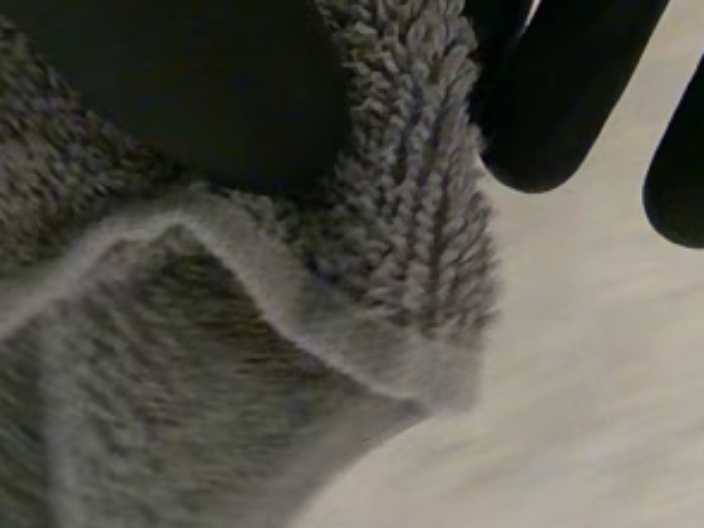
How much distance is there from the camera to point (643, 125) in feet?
1.978

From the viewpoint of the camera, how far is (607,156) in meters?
0.608

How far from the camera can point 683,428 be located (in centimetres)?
57.3

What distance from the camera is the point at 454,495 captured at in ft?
2.024

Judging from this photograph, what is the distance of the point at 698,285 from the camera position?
58.0cm

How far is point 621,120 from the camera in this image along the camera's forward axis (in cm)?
60.8

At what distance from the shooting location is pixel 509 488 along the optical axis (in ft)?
1.985

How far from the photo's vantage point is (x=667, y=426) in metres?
0.577
